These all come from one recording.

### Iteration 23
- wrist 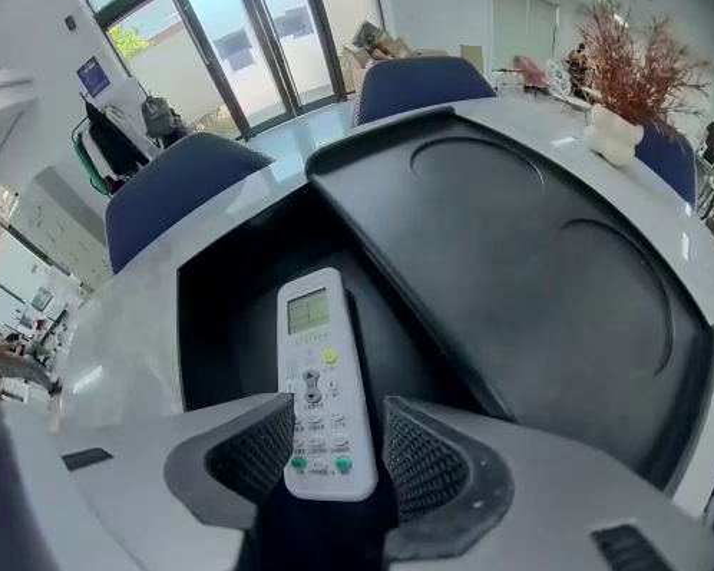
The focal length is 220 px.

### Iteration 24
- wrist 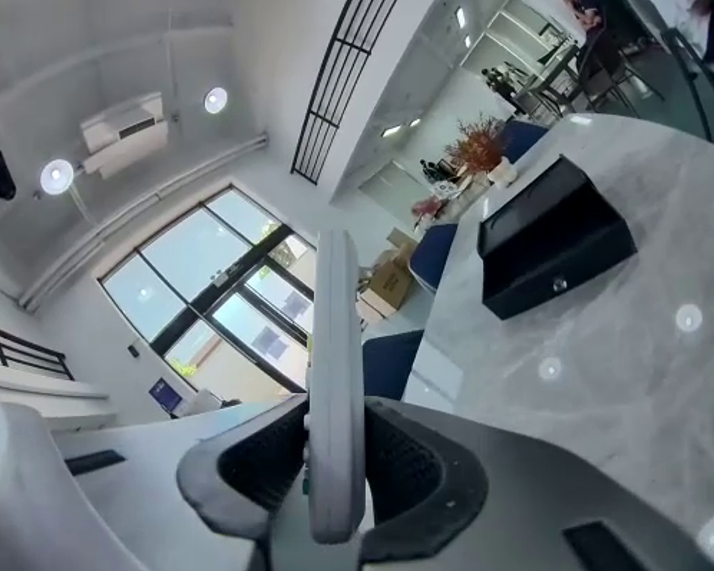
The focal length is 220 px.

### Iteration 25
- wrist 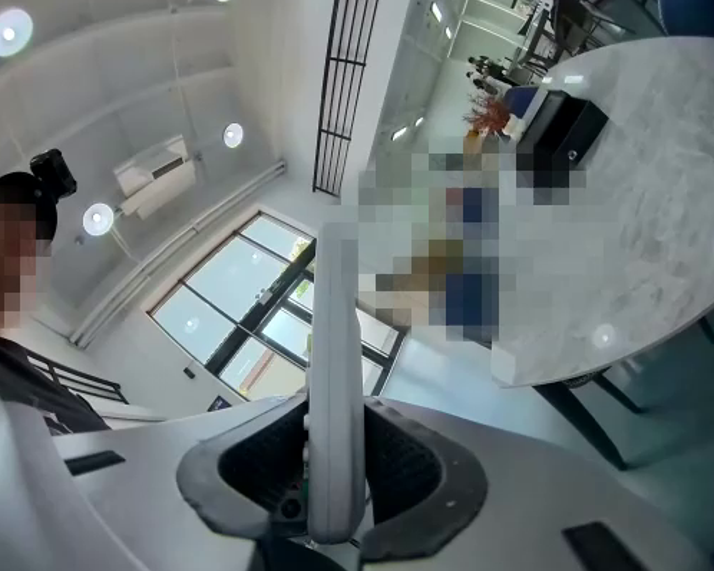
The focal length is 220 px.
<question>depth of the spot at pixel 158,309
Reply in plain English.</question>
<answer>3038 millimetres.</answer>
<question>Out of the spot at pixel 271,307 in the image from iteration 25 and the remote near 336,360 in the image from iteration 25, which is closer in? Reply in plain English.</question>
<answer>It looks like the remote near 336,360 in the image from iteration 25 is nearer.</answer>
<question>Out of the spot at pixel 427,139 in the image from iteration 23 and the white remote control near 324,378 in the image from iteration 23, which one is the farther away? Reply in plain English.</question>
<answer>the spot at pixel 427,139 in the image from iteration 23</answer>
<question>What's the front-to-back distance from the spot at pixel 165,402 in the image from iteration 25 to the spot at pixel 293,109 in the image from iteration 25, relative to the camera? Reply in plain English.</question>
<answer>My estimate is 1505 millimetres.</answer>
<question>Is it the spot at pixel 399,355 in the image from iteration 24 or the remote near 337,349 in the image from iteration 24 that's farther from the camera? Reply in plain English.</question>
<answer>The spot at pixel 399,355 in the image from iteration 24 lies farther out.</answer>
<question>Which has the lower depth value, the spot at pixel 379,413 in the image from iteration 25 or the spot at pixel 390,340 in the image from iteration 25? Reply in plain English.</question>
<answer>The spot at pixel 379,413 in the image from iteration 25, I think.</answer>
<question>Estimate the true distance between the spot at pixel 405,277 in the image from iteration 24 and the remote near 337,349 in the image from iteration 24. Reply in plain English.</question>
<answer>Looks like 3511 millimetres.</answer>
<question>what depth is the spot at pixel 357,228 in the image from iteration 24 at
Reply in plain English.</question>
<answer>4652 millimetres, roughly.</answer>
